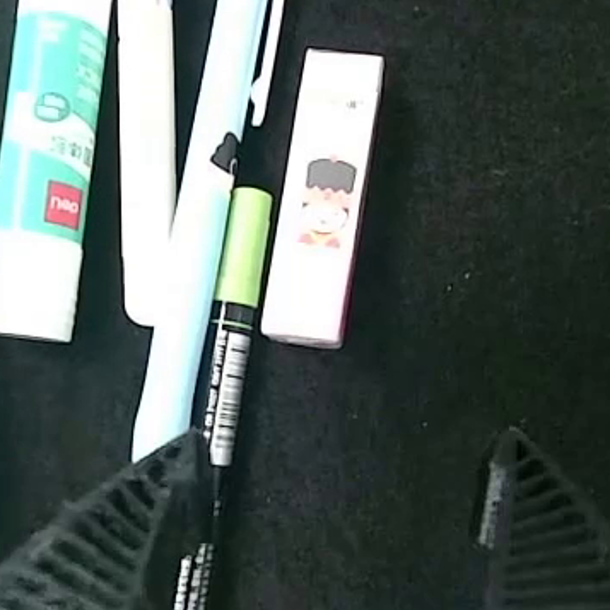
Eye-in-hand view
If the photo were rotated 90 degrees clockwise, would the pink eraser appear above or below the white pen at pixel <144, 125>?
Below.
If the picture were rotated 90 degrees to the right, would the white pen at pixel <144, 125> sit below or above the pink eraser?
Above.
